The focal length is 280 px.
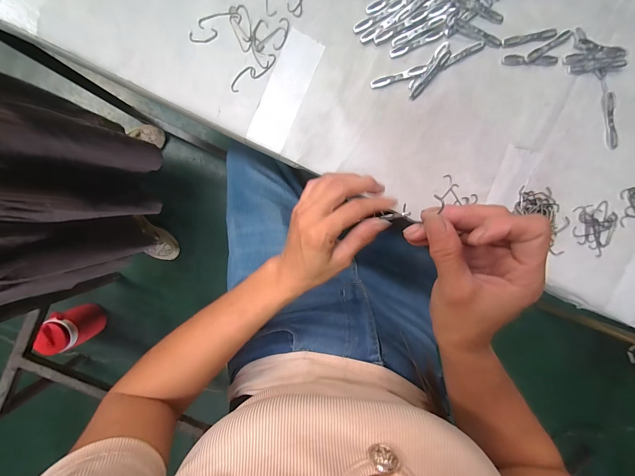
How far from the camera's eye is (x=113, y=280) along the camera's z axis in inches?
42.56

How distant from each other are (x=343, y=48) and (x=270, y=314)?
1.045ft

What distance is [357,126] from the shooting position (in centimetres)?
34.2

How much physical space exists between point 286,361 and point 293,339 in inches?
1.07

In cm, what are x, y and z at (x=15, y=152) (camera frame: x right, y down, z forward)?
(-48.4, -13.6, 44.9)

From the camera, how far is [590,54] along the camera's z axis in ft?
1.135

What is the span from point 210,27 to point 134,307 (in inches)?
46.40

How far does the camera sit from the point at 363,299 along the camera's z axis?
1.282ft

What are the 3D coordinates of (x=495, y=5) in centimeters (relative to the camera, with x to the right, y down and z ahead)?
(21.5, -28.1, 33.9)

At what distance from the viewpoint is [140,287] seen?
1137mm

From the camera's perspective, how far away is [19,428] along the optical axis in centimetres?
121.1

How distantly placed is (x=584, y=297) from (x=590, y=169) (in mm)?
170

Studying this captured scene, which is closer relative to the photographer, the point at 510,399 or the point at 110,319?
the point at 510,399

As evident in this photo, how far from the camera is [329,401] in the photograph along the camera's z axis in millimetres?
243

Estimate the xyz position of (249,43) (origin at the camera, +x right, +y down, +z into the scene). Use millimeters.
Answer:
(-81, -231, 332)

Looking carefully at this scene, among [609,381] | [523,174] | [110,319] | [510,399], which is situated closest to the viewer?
[510,399]

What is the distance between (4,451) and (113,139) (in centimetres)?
150.9

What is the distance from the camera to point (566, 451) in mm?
1363

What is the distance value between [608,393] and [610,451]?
1.014ft

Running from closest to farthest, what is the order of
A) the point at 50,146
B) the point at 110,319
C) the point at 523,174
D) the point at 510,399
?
the point at 510,399 < the point at 523,174 < the point at 50,146 < the point at 110,319

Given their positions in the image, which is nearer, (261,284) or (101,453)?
(101,453)

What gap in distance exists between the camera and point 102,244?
26.03 inches

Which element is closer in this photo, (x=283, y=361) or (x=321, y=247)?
(x=321, y=247)
